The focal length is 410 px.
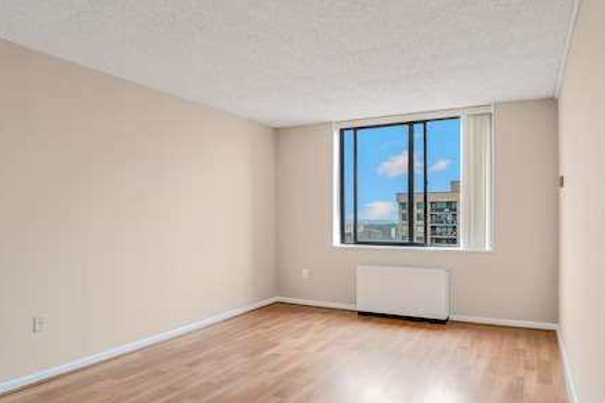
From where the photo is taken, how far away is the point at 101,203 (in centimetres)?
387

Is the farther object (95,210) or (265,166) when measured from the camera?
(265,166)

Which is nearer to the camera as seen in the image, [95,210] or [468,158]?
[95,210]

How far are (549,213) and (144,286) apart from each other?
14.2 ft

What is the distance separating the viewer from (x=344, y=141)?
19.4 feet

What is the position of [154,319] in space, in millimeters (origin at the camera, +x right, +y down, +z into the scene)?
(-1497, 1213, 4254)

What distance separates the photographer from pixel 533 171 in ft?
14.6

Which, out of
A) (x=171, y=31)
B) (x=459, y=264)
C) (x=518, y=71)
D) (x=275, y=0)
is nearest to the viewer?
(x=275, y=0)

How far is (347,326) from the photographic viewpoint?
4.69 metres

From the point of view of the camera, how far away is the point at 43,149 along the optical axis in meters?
3.49

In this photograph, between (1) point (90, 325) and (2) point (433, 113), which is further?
(2) point (433, 113)

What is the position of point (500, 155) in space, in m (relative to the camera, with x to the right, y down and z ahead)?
(2.28, -0.53, 4.64)

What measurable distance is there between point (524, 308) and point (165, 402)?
3.80m

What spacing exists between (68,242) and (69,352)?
0.92 metres

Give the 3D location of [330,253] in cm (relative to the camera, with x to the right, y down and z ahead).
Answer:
(41, 73, 572)

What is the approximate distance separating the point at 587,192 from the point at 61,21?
342 centimetres

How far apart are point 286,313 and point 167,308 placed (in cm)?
158

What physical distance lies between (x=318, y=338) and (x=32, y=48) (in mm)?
3504

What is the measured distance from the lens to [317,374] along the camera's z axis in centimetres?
324

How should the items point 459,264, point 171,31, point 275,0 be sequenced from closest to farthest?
1. point 275,0
2. point 171,31
3. point 459,264

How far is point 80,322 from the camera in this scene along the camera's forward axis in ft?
11.9

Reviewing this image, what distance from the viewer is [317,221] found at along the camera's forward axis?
5.86 meters

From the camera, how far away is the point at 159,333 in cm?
430
